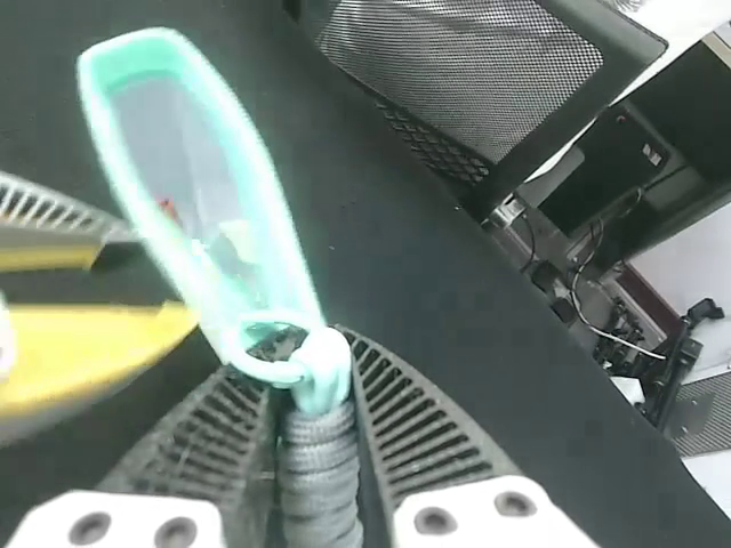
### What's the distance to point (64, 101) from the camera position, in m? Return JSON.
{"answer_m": 0.351}

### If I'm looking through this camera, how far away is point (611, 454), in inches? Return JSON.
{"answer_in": 15.7}

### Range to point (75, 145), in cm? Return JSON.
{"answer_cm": 33.9}

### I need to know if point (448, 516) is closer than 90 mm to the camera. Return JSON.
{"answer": true}

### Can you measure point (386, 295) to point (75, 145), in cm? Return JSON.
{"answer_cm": 23.3}

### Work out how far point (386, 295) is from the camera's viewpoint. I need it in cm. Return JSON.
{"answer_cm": 38.4}

